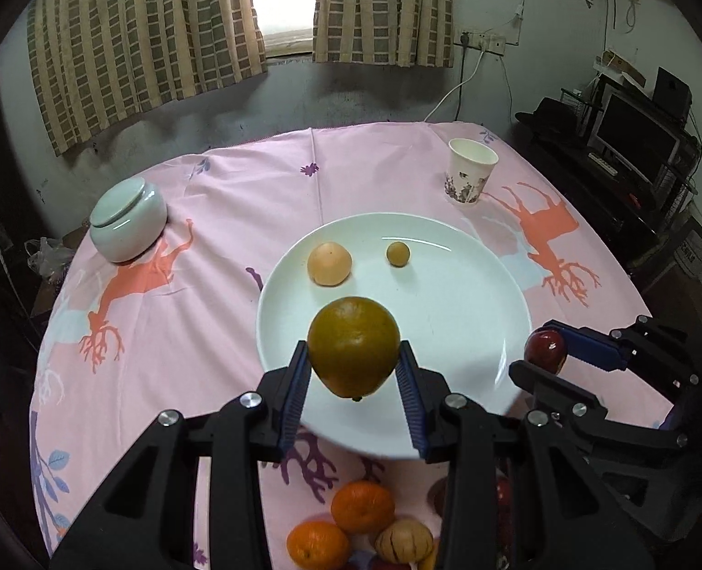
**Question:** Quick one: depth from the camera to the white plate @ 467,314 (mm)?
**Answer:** 267 mm

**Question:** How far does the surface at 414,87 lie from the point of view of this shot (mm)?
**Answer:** 843 mm

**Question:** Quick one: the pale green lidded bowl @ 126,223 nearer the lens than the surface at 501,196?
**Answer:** yes

